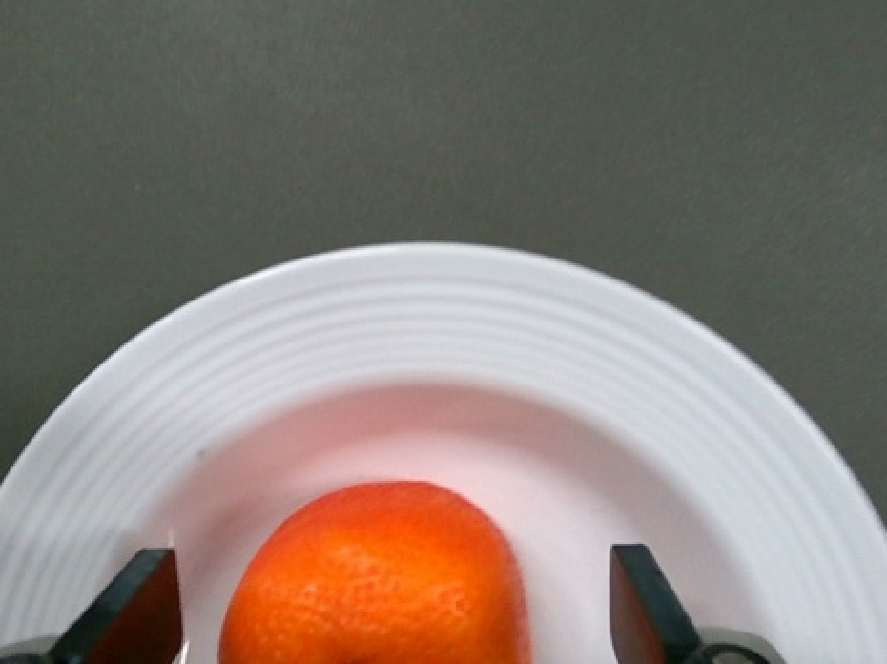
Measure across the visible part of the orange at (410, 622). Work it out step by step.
Physical size: about 6.2 cm
Opposite edges: (224, 622), (527, 622)
Apparent size = 527 - 224 = 303 px
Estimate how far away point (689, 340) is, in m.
0.164
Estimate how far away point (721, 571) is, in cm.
16.9
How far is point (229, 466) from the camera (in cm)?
17.4
